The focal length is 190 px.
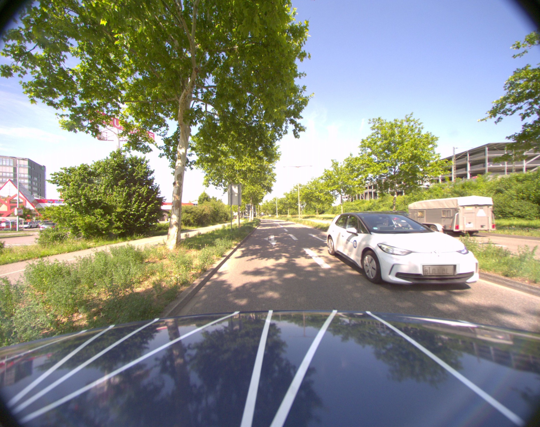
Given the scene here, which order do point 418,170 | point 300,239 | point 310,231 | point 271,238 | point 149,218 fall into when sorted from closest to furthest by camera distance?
point 300,239
point 271,238
point 149,218
point 310,231
point 418,170

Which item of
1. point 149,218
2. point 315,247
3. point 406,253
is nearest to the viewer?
point 406,253

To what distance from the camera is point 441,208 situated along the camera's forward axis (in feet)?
36.9

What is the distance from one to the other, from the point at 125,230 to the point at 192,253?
994cm

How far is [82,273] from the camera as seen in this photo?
479cm

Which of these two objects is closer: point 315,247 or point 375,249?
point 375,249

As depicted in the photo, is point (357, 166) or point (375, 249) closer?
point (375, 249)

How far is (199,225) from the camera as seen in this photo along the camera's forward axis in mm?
26761

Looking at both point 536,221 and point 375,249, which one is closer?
point 375,249

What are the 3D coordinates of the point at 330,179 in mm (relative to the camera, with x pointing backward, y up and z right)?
(-36708, 7024, 11511)

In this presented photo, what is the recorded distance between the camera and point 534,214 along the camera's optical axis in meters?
18.0

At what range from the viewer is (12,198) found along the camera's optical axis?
60.8 meters

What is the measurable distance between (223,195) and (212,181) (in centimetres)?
246

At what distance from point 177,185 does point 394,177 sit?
916 inches

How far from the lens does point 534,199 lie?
745 inches

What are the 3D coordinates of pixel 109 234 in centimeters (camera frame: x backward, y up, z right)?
(-1185, -115, -1010)

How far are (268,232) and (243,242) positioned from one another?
6.79m

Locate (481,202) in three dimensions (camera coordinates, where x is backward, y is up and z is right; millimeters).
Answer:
(-9092, 637, 10117)

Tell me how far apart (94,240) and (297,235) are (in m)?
13.0

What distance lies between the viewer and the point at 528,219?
18.0 metres

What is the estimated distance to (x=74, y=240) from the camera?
1159 cm

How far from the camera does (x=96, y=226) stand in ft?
37.4

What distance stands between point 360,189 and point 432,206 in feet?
93.4
